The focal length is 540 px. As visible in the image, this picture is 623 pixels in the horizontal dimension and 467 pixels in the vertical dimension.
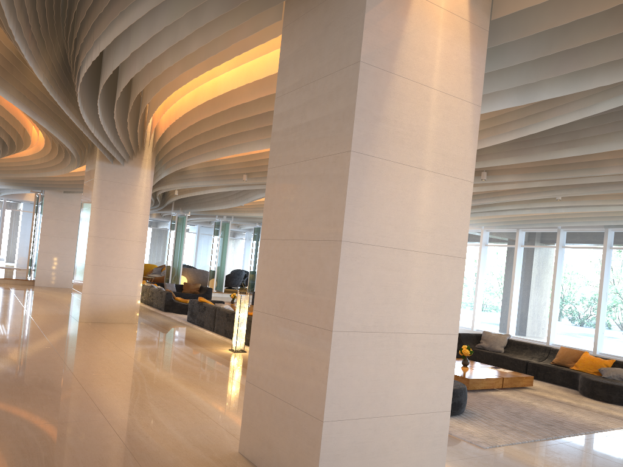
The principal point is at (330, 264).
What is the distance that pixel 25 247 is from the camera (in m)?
26.1

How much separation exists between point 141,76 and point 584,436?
719cm

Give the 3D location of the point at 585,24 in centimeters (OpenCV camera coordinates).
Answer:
(204, -192, 430)

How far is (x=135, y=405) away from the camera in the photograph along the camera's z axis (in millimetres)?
5831

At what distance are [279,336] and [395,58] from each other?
228cm

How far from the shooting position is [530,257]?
639 inches

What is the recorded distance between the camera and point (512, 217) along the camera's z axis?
1586 centimetres

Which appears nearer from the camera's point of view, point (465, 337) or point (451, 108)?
point (451, 108)

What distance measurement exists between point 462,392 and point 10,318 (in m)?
9.34

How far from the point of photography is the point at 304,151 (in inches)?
167

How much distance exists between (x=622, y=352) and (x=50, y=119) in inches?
542

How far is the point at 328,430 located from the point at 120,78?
5718 mm

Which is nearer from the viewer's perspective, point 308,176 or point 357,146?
point 357,146

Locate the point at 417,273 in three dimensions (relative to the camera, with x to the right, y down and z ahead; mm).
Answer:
(662, 66, 4114)

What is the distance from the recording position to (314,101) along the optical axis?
4.19 m

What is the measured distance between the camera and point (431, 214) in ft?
13.7

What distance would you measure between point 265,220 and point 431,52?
6.26ft

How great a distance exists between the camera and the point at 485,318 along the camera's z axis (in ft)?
57.1

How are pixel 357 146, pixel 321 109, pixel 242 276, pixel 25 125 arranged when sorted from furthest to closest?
pixel 242 276 → pixel 25 125 → pixel 321 109 → pixel 357 146

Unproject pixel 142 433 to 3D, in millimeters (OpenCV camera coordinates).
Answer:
(-1718, 1551, 4942)

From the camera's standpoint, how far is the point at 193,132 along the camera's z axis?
31.0 feet

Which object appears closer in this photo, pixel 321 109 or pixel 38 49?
pixel 321 109

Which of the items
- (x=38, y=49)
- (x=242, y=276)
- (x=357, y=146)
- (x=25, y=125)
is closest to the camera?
(x=357, y=146)
